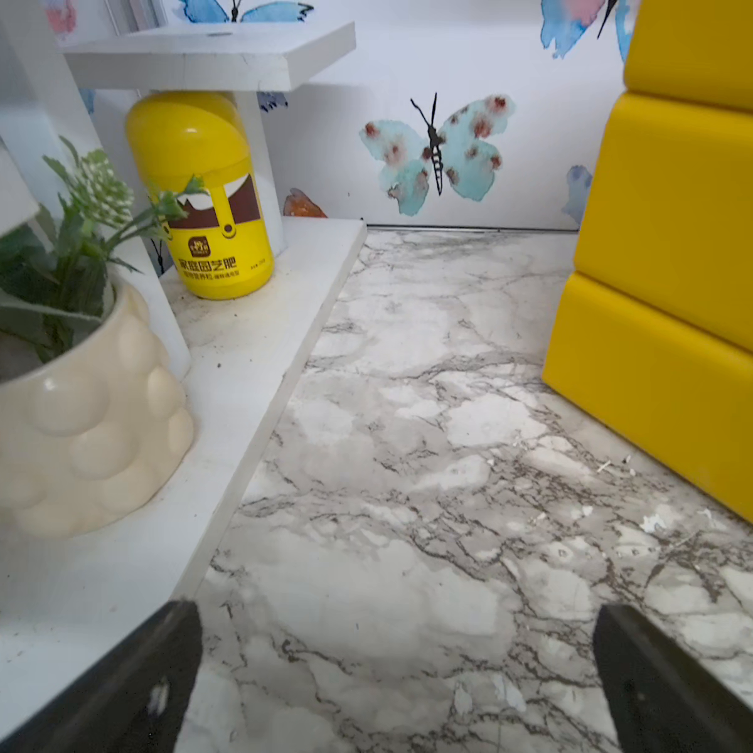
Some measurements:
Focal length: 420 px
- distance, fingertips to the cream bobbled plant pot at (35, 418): 150 mm.
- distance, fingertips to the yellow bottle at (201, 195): 279 mm.
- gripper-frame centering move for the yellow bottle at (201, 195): 127 mm left; 66 mm up.
